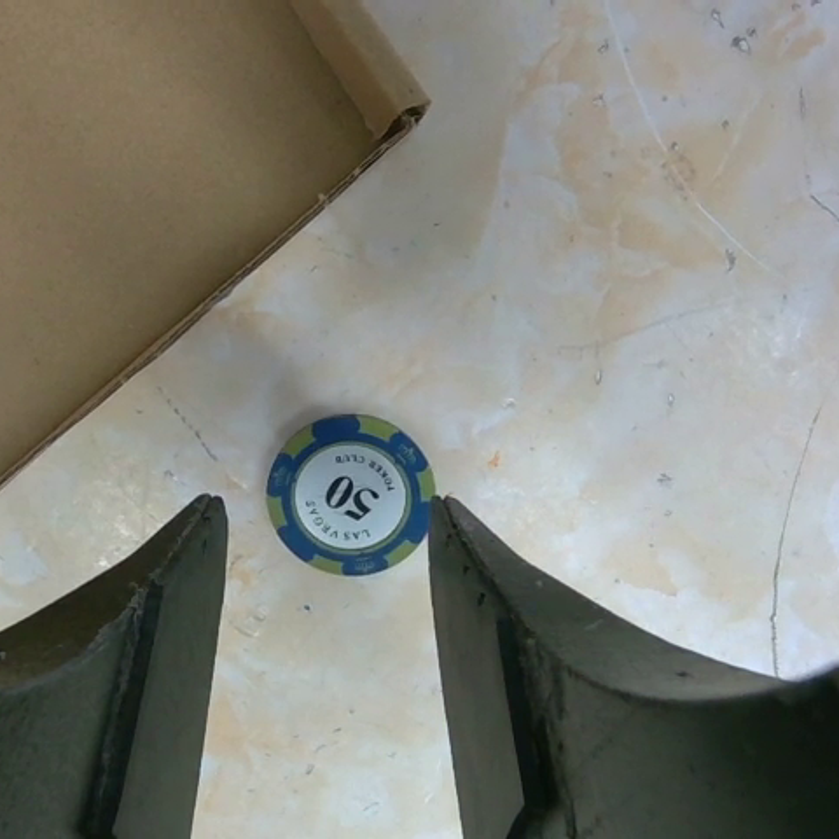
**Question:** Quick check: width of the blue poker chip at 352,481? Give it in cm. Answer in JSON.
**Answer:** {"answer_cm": 4.0}

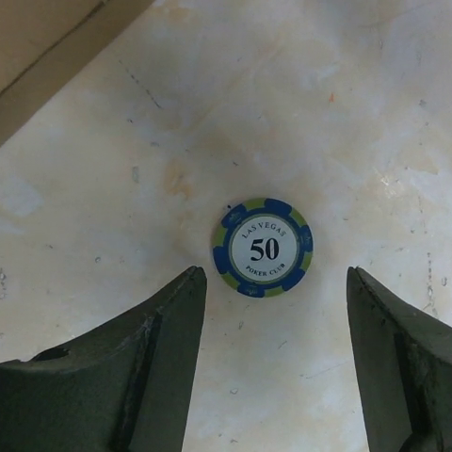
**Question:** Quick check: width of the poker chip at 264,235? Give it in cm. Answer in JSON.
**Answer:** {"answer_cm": 4.0}

